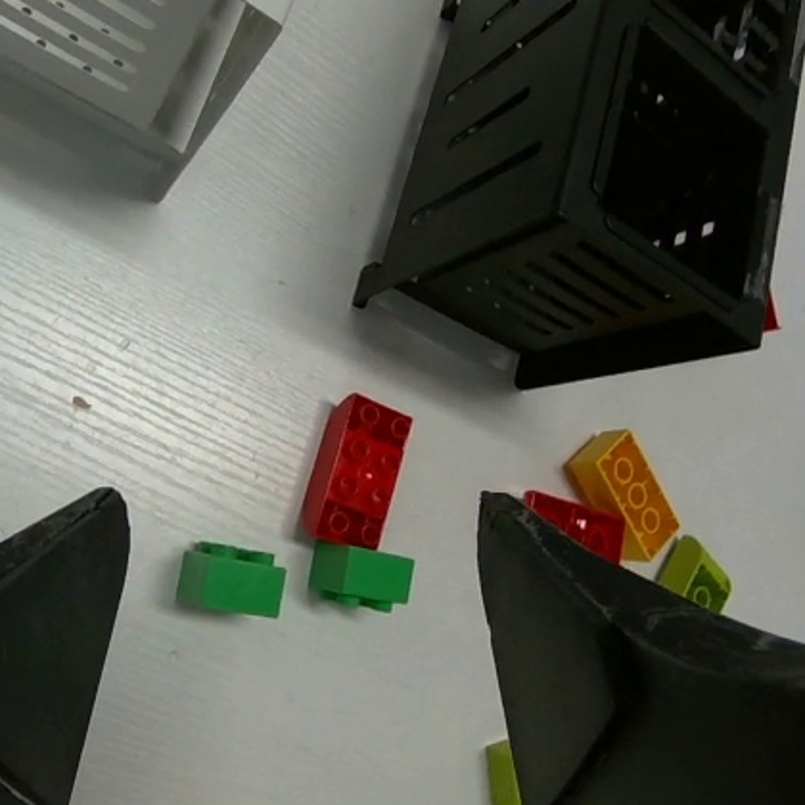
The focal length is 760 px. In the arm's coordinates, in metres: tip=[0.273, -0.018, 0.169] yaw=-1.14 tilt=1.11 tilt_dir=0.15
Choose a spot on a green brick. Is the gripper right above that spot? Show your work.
Green brick: pixel (351, 577)
Spot straight below the gripper: (111, 520)
Offset right in the picture ≈ 0.088 m
Offset up in the picture ≈ -0.022 m
Picture right, in the arm's axes = (cos(yaw), sin(yaw)) = (cos(-1.14), sin(-1.14)) = (0.418, -0.909)
Picture up, in the arm's axes = (-sin(yaw), cos(yaw)) = (0.909, 0.418)
Move = offset right * picture right + offset up * picture up = 0.088 * (0.418, -0.909) + (-0.022) * (0.909, 0.418) = (0.017, -0.089) m
Target = tip + move = (0.273, -0.018) + (0.017, -0.089) = (0.290, -0.107) m
Distance to move = sqrt(0.017^2 + (-0.089)^2) = 0.091 m
Lined up (within 0.02 m)? 0.091 >= 0.02, so no
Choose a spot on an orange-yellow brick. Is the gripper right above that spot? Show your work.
Orange-yellow brick: pixel (612, 474)
Spot straight below the gripper: (111, 520)
Offset right in the picture ≈ 0.245 m
Offset up in the picture ≈ 0.026 m
Picture right, in the arm's axes = (cos(yaw), sin(yaw)) = (cos(-1.14), sin(-1.14)) = (0.418, -0.909)
Picture up, in the arm's axes = (-sin(yaw), cos(yaw)) = (0.909, 0.418)
Move = offset right * picture right + offset up * picture up = 0.245 * (0.418, -0.909) + 0.026 * (0.909, 0.418) = (0.126, -0.212) m
Target = tip + move = (0.273, -0.018) + (0.126, -0.212) = (0.399, -0.230) m
Distance to move = sqrt(0.126^2 + (-0.212)^2) = 0.247 m
Lined up (within 0.02 m)? 0.247 >= 0.02, so no
